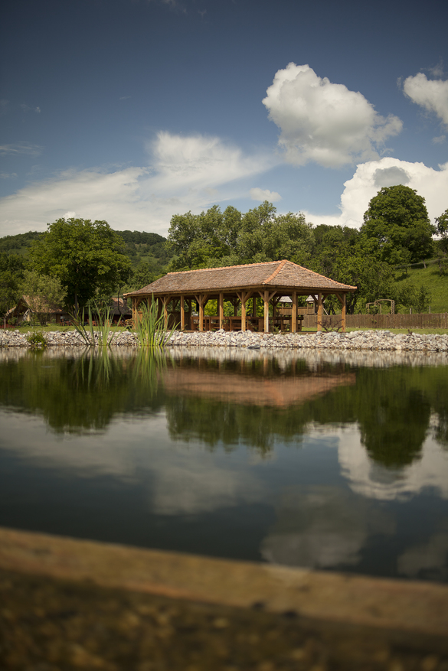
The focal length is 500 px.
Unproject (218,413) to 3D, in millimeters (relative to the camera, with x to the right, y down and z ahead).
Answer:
(-68, 997, 6406)

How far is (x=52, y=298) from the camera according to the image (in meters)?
41.5

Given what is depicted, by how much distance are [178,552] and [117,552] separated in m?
0.36

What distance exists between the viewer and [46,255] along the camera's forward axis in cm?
4934

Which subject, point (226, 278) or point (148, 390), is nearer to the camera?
point (148, 390)

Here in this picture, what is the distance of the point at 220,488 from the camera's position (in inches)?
141

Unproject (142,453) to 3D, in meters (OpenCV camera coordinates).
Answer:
(-0.74, 1.07, 4.54)

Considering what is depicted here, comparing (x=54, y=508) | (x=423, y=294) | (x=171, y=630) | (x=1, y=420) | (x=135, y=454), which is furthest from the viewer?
(x=423, y=294)

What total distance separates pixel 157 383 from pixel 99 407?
8.53ft

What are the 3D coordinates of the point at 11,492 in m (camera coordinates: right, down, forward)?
(-1.49, 1.10, 3.50)

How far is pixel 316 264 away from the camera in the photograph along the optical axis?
156 ft

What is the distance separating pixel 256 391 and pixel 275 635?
6615 millimetres

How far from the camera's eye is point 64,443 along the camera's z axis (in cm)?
497

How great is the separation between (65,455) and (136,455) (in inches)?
25.5

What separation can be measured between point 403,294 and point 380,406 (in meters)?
33.9

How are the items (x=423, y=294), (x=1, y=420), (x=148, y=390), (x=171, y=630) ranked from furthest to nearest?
(x=423, y=294) → (x=148, y=390) → (x=1, y=420) → (x=171, y=630)

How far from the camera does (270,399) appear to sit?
756cm

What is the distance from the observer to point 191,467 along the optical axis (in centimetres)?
411

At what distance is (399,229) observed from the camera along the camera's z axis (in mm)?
58656

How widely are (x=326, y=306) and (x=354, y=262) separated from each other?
8394mm

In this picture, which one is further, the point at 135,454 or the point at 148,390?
the point at 148,390

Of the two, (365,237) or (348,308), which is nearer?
(348,308)

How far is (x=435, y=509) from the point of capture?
10.6 feet
